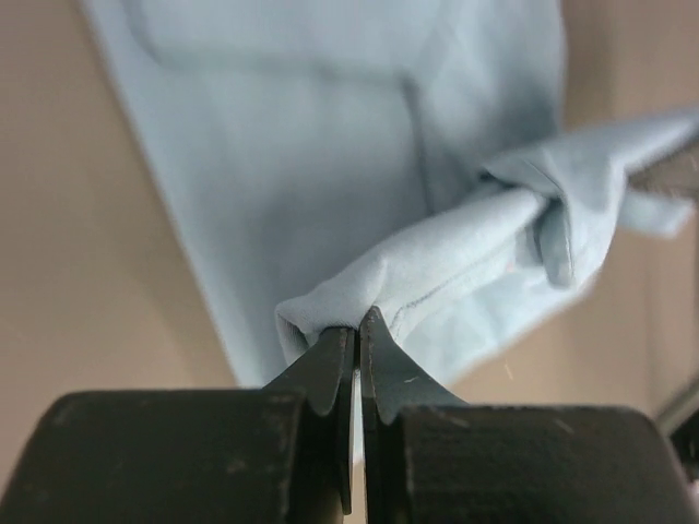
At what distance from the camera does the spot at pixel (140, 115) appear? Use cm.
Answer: 16.9 cm
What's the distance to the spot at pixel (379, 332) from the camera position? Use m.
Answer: 0.115 m
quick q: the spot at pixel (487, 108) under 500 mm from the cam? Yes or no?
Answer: yes
